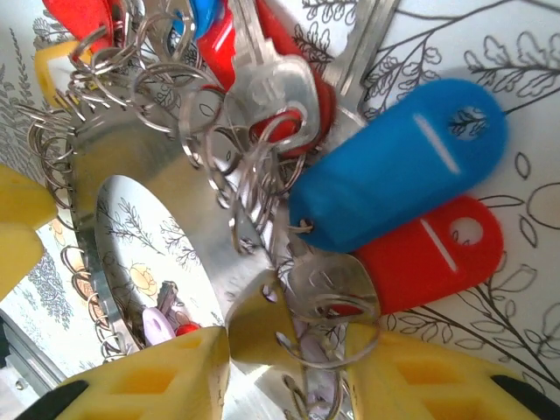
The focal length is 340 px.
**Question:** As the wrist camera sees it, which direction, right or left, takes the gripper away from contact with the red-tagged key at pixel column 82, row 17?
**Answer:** right

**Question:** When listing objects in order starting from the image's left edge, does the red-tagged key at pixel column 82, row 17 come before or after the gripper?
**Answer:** before

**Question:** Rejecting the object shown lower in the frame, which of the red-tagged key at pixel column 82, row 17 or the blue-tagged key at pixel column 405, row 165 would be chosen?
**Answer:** the red-tagged key

